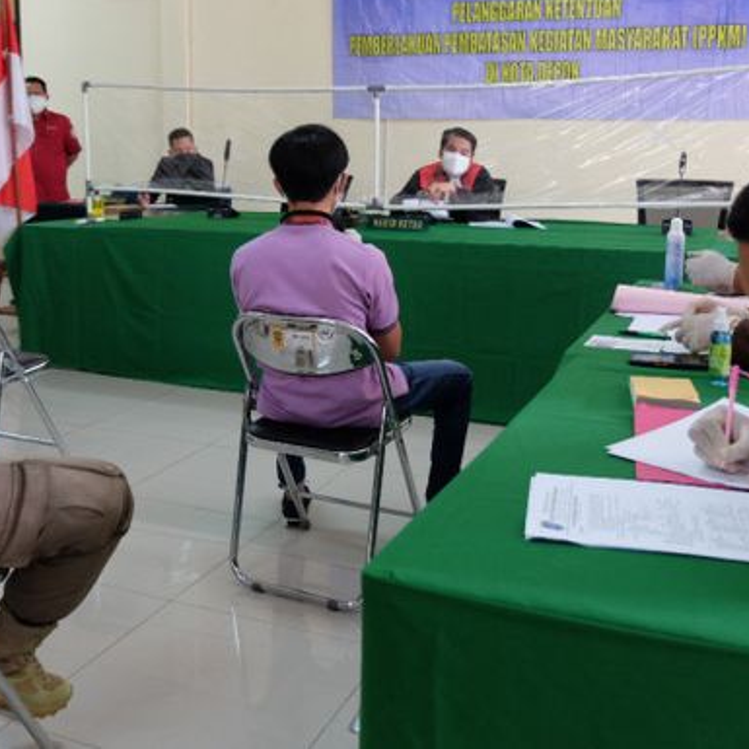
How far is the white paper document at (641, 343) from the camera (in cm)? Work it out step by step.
Opposite edges: (585, 340), (685, 348)
Physical span ≈ 21.1 cm
Span in pixels = sqrt((685 - 585)^2 + (348 - 340)^2) = 100 px
Focal length ≈ 900 px
Depth = focal length * physical span / span in pixels = 900 * 21.1 / 100 = 189.9 cm
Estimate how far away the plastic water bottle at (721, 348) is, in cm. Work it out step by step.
Opposite edges: (723, 307), (718, 379)
Physical span ≈ 13.3 cm
Span in pixels = sqrt((723 - 718)^2 + (379 - 307)^2) = 72 px
Depth = focal length * physical span / span in pixels = 900 * 13.3 / 72 = 166.2 cm
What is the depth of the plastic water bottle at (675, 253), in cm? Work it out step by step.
Opposite edges: (677, 216), (672, 289)
Physical span ≈ 20.9 cm
Span in pixels = sqrt((677 - 672)^2 + (289 - 216)^2) = 73 px
Depth = focal length * physical span / span in pixels = 900 * 20.9 / 73 = 257.7 cm
